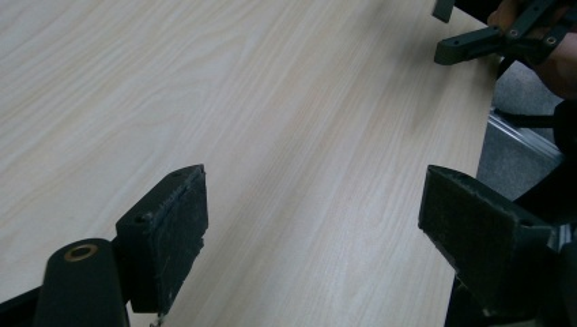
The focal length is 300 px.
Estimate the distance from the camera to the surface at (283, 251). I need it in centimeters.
Around 19.4 centimetres.
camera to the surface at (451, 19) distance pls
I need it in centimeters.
About 35.0 centimetres from the camera.
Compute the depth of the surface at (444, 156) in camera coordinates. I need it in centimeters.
Close to 26.1 centimetres.
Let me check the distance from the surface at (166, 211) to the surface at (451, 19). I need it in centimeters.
It comes to 40.2 centimetres.
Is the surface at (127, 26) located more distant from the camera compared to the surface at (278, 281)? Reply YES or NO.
YES
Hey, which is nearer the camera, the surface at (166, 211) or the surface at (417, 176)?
The closer one is the surface at (166, 211).
